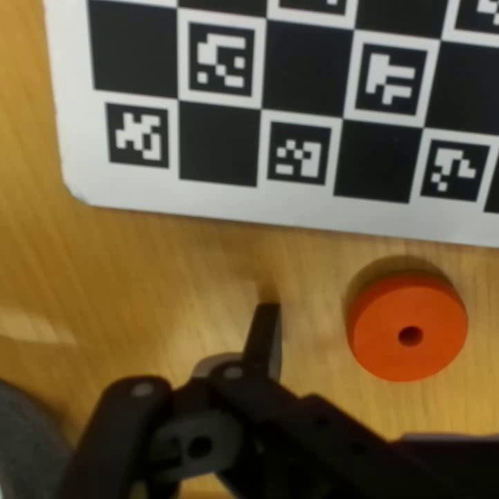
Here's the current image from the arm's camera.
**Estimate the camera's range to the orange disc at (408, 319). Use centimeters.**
15.3 cm

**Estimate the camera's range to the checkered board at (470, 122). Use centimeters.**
12.5 cm

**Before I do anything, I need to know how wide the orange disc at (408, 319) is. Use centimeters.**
3.7 cm

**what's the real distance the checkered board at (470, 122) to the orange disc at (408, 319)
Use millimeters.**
60 mm

